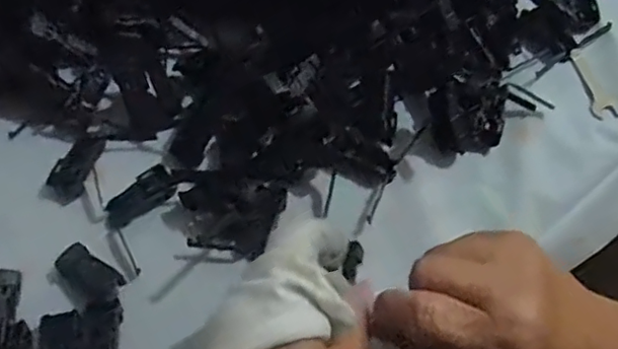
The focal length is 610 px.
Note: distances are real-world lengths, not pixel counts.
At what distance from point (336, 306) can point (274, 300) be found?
0.098ft

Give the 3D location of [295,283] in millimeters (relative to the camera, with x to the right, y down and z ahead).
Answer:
(-6, 46, 259)

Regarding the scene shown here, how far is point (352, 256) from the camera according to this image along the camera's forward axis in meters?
0.323

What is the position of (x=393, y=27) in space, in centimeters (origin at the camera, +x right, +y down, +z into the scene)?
(5.8, -10.0, 41.7)

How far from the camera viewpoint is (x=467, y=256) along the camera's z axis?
28.4cm

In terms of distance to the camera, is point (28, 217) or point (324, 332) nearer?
point (324, 332)

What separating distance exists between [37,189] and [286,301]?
0.774 ft

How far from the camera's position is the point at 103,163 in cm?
41.1

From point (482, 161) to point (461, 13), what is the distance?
0.111 meters

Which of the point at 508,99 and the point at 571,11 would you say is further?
the point at 571,11

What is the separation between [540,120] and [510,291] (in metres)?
0.194

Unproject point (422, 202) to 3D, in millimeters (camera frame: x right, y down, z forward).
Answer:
(75, 18, 399)

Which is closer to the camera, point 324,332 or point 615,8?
point 324,332

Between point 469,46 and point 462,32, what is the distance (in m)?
0.011

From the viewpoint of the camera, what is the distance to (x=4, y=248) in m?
0.385

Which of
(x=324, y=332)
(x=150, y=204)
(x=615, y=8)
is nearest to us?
(x=324, y=332)

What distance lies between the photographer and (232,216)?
0.396 m

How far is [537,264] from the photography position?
288 mm

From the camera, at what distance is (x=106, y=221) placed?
15.47 inches

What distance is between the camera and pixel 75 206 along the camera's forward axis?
40.3cm

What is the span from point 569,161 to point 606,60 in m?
0.099

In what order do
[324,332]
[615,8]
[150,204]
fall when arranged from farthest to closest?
[615,8]
[150,204]
[324,332]

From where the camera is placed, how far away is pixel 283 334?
9.93 inches
